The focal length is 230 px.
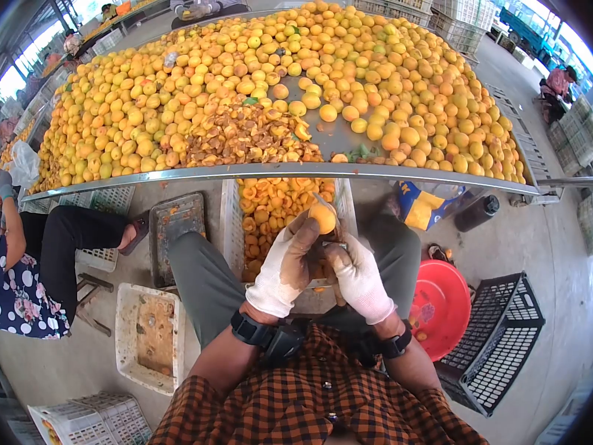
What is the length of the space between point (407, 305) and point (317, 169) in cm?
34.5

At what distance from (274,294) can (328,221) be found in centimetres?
11.3

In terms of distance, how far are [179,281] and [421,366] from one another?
18.96 inches

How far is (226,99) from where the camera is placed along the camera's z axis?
1.805 ft

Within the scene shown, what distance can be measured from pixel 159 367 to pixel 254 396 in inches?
33.59

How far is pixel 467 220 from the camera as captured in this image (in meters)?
0.844

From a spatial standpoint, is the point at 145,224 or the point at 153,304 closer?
the point at 153,304

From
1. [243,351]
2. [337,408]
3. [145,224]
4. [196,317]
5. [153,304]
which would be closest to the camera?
[337,408]

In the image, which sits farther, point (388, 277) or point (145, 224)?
point (145, 224)

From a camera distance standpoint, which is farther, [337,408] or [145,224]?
[145,224]

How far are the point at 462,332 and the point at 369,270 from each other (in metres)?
0.774

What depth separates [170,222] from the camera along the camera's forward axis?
3.019 ft

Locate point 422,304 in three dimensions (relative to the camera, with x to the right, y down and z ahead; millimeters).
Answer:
(524, 337, 792)

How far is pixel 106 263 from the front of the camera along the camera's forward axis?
31.17 inches

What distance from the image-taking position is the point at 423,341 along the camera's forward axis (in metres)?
0.733

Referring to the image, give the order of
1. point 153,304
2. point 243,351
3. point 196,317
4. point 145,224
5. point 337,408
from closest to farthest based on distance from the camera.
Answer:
1. point 337,408
2. point 243,351
3. point 196,317
4. point 153,304
5. point 145,224

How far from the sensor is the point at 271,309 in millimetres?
280

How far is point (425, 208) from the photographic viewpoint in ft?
2.630

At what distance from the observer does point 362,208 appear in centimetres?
96.5

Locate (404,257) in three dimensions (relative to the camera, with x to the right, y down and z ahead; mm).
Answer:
(219, 71, 421)

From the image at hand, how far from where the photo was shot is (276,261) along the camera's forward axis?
0.917ft

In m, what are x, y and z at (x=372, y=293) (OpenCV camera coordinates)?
(0.096, 0.089, 0.265)

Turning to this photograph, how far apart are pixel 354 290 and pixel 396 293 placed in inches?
7.79
